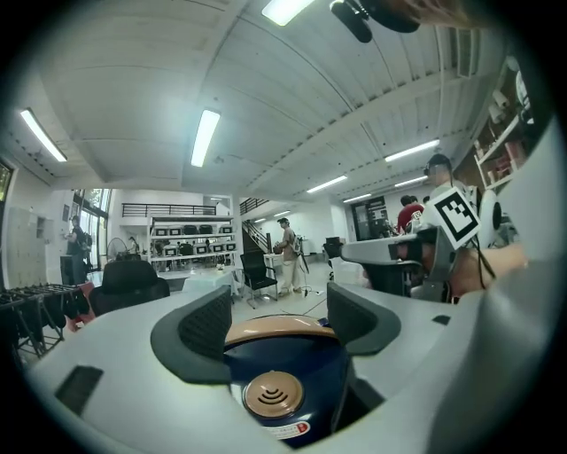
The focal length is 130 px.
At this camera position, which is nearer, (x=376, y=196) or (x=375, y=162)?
(x=375, y=162)

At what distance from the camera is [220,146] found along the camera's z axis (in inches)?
80.12

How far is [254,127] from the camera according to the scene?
1760 mm

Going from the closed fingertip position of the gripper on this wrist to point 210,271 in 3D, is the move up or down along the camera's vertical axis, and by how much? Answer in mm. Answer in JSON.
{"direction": "down", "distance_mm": 937}

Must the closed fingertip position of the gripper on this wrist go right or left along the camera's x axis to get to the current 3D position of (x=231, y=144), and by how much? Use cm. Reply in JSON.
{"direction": "left", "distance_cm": 87.9}

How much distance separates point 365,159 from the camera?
286.5 centimetres

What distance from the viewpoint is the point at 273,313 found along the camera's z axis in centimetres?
192.9

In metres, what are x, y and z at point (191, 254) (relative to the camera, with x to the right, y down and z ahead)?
(-1.920, 0.691, 2.487)

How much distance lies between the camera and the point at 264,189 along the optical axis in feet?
14.111

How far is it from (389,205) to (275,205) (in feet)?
15.618

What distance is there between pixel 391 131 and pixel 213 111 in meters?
2.949

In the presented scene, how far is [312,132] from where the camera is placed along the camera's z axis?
199.9 centimetres

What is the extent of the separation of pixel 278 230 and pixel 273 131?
4646 mm

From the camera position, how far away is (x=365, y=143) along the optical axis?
2.261 meters

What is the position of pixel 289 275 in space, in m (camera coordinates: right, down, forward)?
(0.143, 1.068, 2.589)

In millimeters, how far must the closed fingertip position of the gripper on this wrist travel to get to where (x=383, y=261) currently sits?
113

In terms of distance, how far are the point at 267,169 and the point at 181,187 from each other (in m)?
2.209

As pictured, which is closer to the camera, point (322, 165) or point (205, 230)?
point (205, 230)

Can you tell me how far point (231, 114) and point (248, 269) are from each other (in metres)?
2.529

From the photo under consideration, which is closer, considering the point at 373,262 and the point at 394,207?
the point at 373,262

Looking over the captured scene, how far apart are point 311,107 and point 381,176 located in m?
3.944

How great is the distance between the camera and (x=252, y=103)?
4.377 ft

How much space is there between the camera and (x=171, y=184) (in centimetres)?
259.5

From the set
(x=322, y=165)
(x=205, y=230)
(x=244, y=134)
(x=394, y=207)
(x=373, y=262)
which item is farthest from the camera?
(x=394, y=207)

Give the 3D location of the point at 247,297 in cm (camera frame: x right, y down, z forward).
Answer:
(-72.9, 158.7, 256.1)

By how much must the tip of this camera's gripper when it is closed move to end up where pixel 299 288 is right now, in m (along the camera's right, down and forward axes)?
(0.368, 1.353, 2.543)

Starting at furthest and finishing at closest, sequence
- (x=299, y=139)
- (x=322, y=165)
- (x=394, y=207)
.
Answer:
(x=394, y=207) > (x=322, y=165) > (x=299, y=139)
